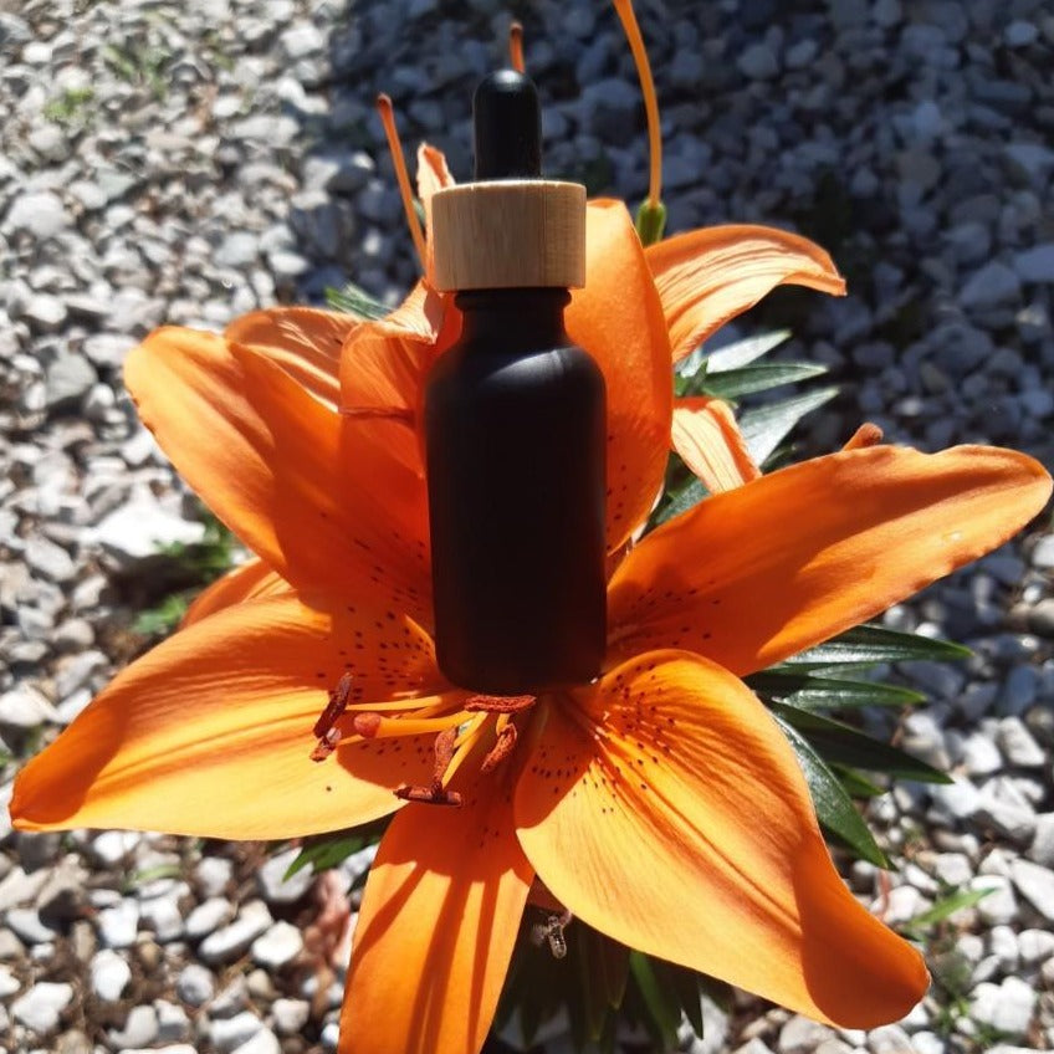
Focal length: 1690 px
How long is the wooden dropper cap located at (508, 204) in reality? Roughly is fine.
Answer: 34 mm or so.
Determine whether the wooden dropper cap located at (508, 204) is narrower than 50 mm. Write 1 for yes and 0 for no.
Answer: 1
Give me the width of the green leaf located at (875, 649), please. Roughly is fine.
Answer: I'd say 9 mm.
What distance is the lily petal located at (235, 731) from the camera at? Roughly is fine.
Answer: The depth is 301 mm.
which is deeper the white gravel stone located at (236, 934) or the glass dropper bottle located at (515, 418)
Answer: The white gravel stone, by depth.
